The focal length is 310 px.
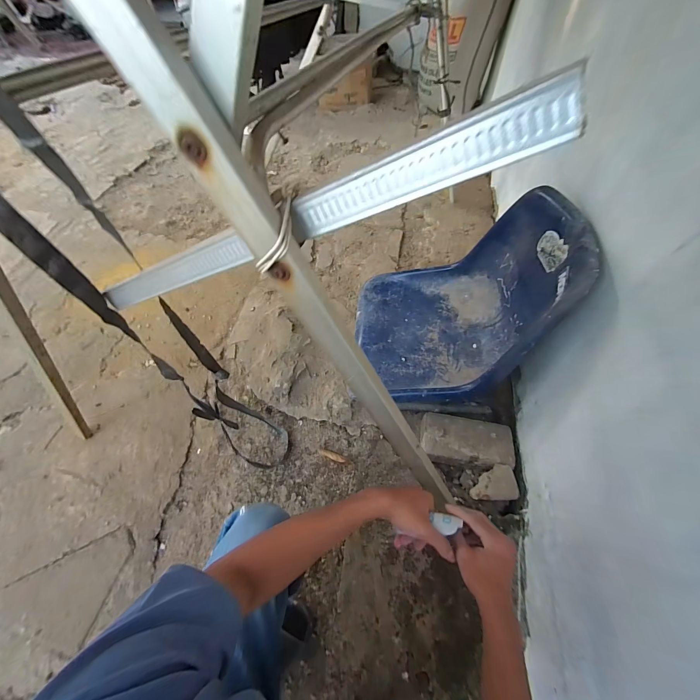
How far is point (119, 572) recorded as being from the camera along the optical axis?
724mm

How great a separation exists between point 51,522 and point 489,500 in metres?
1.07

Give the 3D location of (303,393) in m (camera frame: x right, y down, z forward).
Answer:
(-0.132, 0.123, 0.884)

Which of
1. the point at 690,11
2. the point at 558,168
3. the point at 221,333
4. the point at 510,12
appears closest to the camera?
the point at 690,11

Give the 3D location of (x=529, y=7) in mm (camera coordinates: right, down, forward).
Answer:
(734, -1396, 1268)

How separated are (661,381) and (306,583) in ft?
2.53

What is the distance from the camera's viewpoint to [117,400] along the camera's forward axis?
0.92 m

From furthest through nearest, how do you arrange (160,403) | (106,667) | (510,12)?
(510,12) > (160,403) > (106,667)

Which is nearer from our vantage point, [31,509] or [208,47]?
[208,47]

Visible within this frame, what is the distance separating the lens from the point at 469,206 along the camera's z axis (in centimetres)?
138.6

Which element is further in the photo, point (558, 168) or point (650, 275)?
point (558, 168)

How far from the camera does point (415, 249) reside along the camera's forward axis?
1.23 m

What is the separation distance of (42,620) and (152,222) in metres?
1.42

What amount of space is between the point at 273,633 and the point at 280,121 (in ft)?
2.06

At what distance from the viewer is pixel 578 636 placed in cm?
48.8

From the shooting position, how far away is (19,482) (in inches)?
32.80

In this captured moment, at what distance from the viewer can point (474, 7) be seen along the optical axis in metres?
1.51

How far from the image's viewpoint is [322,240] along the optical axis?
1.27 meters

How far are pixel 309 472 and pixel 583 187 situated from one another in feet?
2.97

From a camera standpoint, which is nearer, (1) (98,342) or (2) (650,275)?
(2) (650,275)

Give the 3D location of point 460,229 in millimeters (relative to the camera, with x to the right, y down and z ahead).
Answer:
(448, -489, 1264)

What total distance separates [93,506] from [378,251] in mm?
1180

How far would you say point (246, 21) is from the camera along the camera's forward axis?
174 mm
